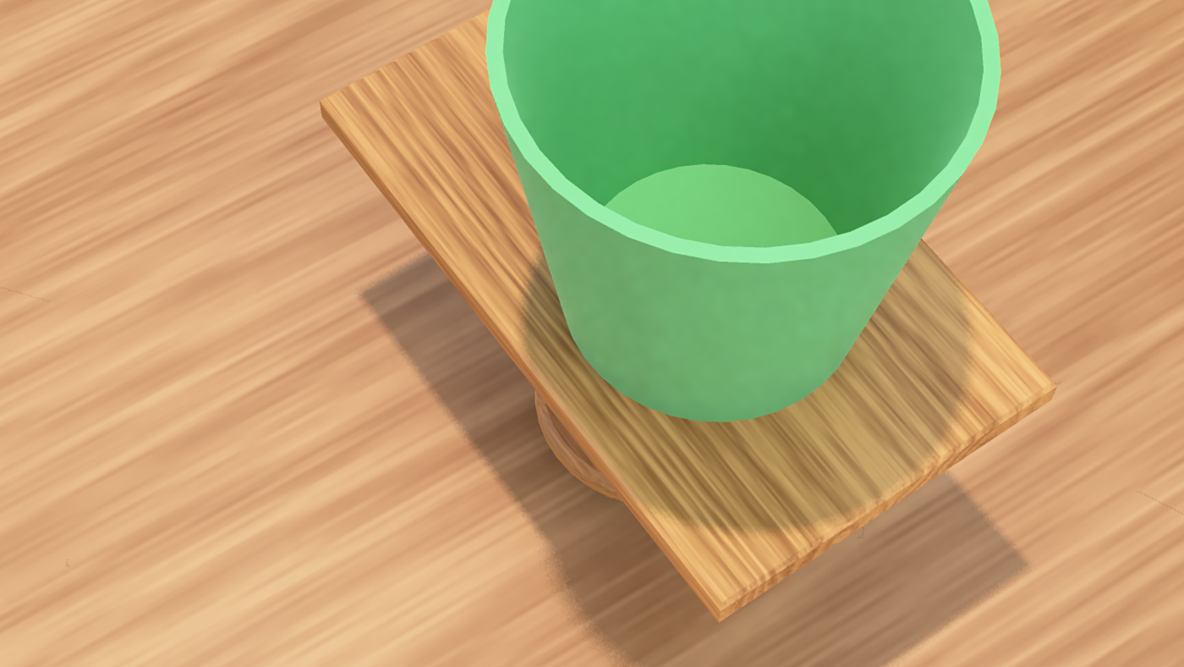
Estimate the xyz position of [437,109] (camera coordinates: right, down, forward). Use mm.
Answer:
(-34, -49, 459)

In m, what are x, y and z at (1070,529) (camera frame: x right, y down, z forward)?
(0.112, 0.046, 0.490)

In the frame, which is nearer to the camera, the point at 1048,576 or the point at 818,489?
the point at 818,489

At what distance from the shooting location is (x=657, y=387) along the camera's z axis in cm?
40.9

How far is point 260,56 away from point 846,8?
8.03 inches

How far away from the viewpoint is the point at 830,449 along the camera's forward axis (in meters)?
0.42

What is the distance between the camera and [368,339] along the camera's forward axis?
1.682 ft

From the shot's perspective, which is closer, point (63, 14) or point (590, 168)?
point (590, 168)

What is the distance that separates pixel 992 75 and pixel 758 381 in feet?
0.25

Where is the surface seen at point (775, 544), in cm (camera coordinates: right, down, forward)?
(3.6, 4.1, 40.8)

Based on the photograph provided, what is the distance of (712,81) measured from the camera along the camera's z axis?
0.43 m

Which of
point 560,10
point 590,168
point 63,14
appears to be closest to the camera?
point 560,10

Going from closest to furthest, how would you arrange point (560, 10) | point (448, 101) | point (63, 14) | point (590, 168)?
1. point (560, 10)
2. point (590, 168)
3. point (448, 101)
4. point (63, 14)

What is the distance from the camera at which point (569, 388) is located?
425mm

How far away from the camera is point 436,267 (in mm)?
523

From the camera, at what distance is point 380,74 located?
18.24 inches

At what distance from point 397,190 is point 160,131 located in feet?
0.39

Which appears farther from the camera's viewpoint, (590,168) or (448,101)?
(448,101)

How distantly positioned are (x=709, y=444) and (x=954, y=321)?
0.06 m

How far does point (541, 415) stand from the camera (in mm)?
496

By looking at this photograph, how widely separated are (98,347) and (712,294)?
0.21 m

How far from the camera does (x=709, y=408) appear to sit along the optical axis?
414mm

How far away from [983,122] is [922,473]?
86 millimetres
